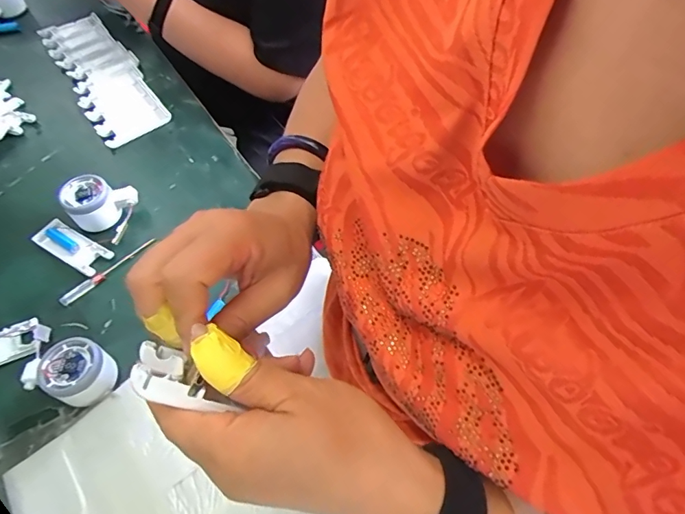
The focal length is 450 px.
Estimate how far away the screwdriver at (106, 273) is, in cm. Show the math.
Edge pixels: (60, 304), (155, 239)
True size across the line of sight ≈ 14.4 cm
Size in pixels = sqrt((155 - 60)^2 + (304 - 239)^2) = 115 px
Depth = focal length * true size / size in pixels = 450 * 14.4 / 115 = 56.3 cm
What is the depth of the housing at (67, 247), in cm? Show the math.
Edge pixels: (36, 233), (96, 271)
True size across the line of sight ≈ 9.1 cm
Size in pixels = sqrt((96 - 36)^2 + (271 - 233)^2) = 71 px
Depth = focal length * true size / size in pixels = 450 * 9.1 / 71 = 57.7 cm
